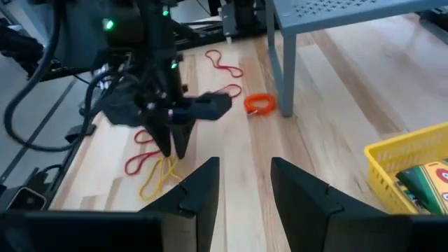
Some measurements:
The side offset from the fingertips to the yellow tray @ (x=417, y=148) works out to 0.202 metres right.
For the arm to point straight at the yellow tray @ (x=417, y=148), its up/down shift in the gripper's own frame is 0.053 metres down.
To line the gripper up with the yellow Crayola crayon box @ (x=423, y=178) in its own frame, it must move 0.067 metres down.
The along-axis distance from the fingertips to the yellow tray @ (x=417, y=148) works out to 0.128 metres.
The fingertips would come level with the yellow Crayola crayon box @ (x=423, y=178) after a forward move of 0.091 metres.
